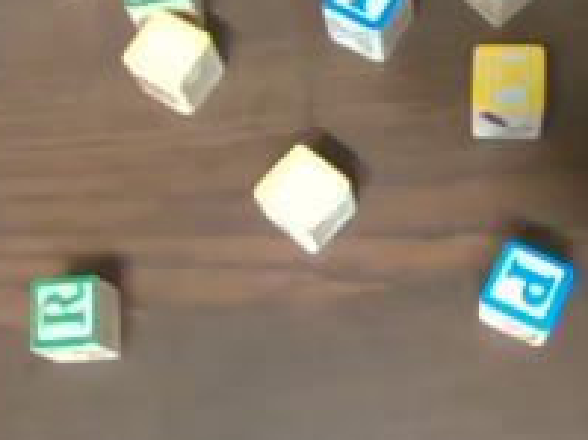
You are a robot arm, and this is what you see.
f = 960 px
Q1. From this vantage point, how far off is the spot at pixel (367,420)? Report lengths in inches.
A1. The spot at pixel (367,420) sits about 15.7 inches away.

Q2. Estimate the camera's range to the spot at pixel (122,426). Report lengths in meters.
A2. The depth is 0.416 meters.

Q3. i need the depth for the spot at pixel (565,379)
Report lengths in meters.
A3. 0.391 meters, roughly.

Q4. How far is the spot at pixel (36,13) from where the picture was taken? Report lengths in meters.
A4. The depth is 0.491 meters.

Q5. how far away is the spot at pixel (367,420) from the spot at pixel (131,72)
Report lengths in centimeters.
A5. The distance is about 18.8 centimeters.

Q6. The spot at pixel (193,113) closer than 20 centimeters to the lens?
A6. no

